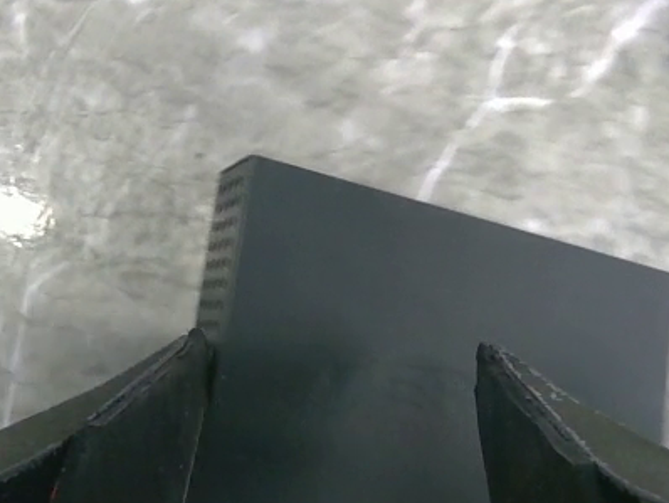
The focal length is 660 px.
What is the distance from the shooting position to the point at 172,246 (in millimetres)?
170

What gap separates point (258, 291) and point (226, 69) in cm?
6.5

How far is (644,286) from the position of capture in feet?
0.700

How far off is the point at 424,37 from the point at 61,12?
0.349 ft

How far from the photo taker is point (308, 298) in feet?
0.520

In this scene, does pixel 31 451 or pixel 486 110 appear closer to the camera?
pixel 31 451

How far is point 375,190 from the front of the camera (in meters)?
0.170

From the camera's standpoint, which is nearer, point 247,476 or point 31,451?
point 31,451

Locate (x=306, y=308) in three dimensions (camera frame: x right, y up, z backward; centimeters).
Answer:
(-0.7, -1.4, -15.8)

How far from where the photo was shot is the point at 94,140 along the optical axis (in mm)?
164

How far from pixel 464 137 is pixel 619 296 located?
72 mm

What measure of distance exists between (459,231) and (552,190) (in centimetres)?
6.8

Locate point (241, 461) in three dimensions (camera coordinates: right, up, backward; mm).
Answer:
(-21, -48, -149)

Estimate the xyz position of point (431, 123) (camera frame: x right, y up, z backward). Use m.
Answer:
(0.031, 0.040, -0.210)

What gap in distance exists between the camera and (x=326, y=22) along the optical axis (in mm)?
195

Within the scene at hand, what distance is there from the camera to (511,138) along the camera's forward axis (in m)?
0.225

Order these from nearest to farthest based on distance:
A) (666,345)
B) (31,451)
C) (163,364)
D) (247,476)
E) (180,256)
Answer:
(31,451), (163,364), (247,476), (180,256), (666,345)

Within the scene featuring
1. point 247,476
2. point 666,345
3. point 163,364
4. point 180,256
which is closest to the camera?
point 163,364

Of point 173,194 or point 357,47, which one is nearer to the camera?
point 173,194

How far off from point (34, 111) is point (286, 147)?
0.064 metres

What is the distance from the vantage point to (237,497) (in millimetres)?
148

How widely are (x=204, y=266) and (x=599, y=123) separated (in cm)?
16.0

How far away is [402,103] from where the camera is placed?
0.205 m
